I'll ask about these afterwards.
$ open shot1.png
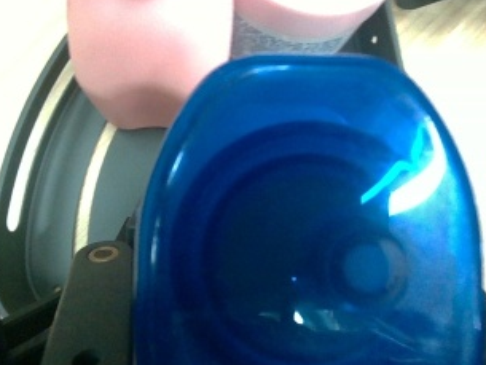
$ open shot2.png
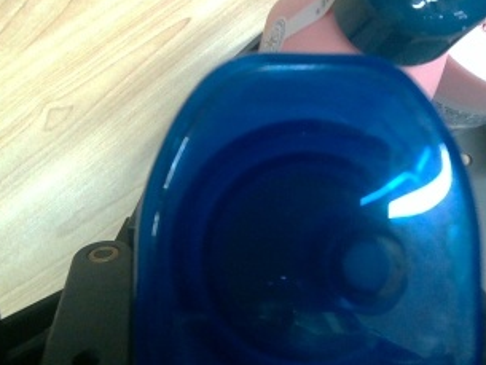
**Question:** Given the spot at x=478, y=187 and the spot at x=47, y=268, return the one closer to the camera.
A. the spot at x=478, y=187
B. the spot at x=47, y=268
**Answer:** B.

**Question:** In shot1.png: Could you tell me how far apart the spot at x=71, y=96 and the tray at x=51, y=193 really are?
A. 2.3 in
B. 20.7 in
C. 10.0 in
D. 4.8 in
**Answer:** A.

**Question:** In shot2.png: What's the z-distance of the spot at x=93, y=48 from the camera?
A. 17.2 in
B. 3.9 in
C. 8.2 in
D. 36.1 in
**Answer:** C.

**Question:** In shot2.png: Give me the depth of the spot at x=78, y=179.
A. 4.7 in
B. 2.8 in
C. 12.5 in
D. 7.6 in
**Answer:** D.

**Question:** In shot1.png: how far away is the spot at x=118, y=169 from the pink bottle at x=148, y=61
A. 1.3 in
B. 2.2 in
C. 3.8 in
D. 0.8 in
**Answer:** C.

